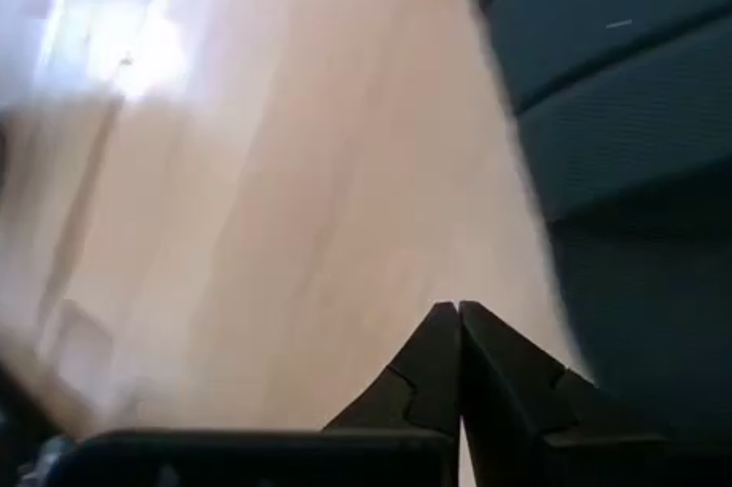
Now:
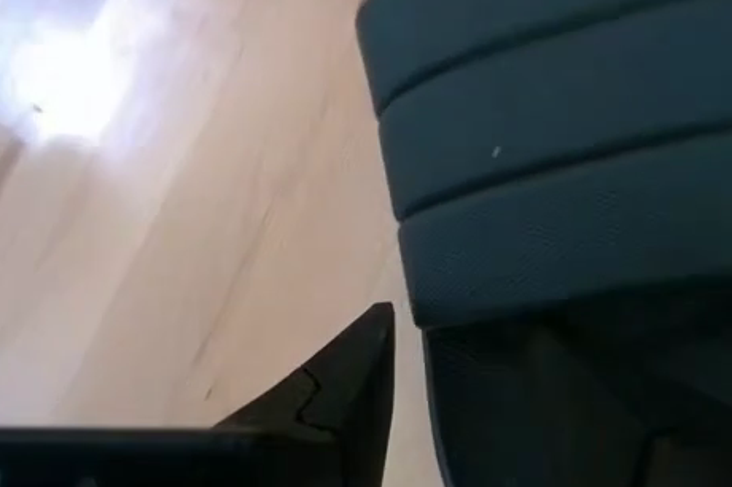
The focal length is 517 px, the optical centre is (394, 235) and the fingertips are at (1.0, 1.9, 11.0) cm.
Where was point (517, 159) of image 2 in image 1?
[636, 29]
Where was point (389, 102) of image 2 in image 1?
out of view
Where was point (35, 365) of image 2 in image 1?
[169, 291]
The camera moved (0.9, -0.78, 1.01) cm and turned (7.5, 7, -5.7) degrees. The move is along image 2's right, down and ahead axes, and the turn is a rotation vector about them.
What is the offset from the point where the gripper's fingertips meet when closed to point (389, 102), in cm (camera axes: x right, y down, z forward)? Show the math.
Same point in image 1: out of view, so can't triangulate
Depth ≈ 10.8 cm
Right of the camera = (x - centre x) × depth / focal length = (389 - 394) × 10.8 / 517 = -0.1 cm
Down from the camera = (y - centre y) × depth / focal length = (102 - 235) × 10.8 / 517 = -2.8 cm
From the fingertips = (right, down, depth) - fingertips = (-0.1, -2.8, 10.8) - (1.0, 1.9, 11.0) = (-1.1, -4.7, -0.2) cm
Between the fingers? no
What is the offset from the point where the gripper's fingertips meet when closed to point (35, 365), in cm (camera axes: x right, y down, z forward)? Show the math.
Same point in image 1: (169, 291)
Lens distortion: small
With the camera's turn undone = (169, 291) rotated by (-7.5, -7, 5.7) degrees = (75, 339)
Parallax in x = 75 - 35 = 40 px
Pixels from centre = 75 - 394 = -319 px
Depth = (focal length × move right - pixels from centre × move ahead) / parallax = (517 × 0.9 - (-319) × 1.01) / 40 = (465.3 - (-322.19)) / 40 = 787.49 / 40 = 19.7 cm
Right of the camera ≈ -13.9 cm
Down from the camera ≈ 5.0 cm
From the fingertips = (right, down, depth) - fingertips = (-13.9, 5.0, 19.7) - (1.0, 1.9, 11.0) = (-14.9, 3.1, 8.7) cm
Between the fingers? no
